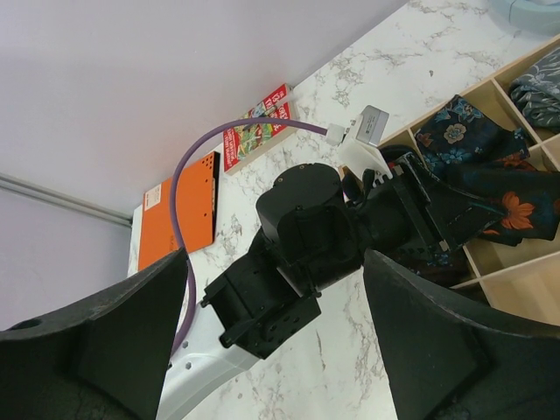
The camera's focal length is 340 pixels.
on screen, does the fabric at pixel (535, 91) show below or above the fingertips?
above
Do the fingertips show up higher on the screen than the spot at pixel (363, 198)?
no
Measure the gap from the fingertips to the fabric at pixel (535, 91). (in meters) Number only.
0.374
